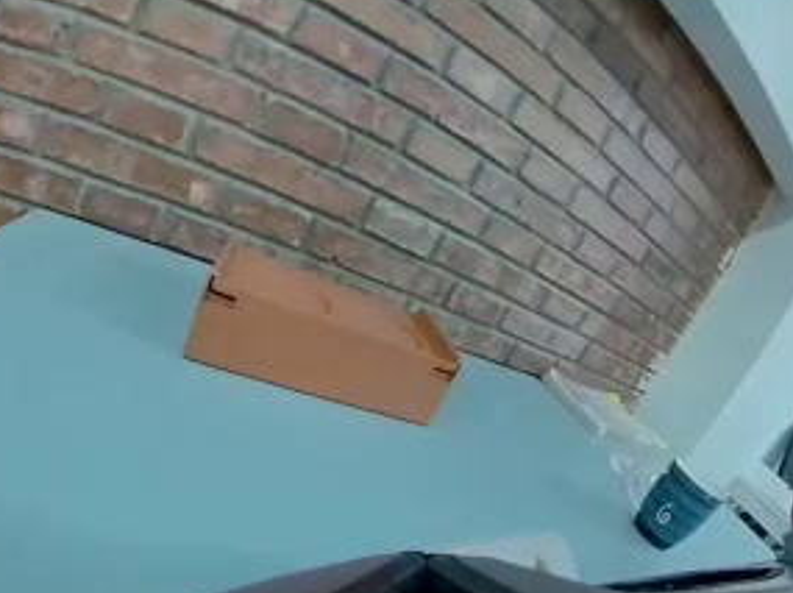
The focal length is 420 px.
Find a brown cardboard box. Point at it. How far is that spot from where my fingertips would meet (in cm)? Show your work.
Where the fingertips would meet: at (439, 547), depth ≈ 11.0 cm
Brown cardboard box: at (274, 321), depth ≈ 32.4 cm
Ahead = object depth - fingertip depth = 32.4 - 11.0 = 21.4 cm
Right of the fingertips ≈ -11.7 cm
Down from the fingertips ≈ -8.0 cm
Straight-line distance = sqrt(ahead^2 + right^2 + down^2) = sqrt(21.4^2 + (-11.7)^2 + (-8.0)^2) = 25.7 cm
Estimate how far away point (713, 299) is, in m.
0.868
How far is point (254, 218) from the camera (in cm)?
50.3
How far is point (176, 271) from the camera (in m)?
0.448
